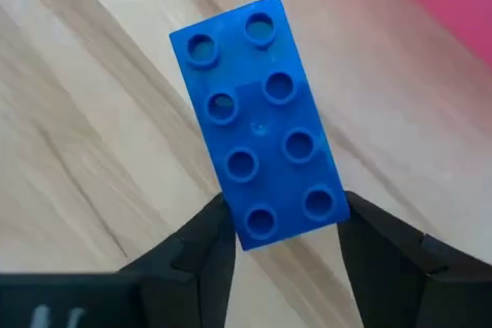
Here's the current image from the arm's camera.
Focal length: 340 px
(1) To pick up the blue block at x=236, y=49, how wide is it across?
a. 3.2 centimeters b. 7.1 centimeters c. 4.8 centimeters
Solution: a
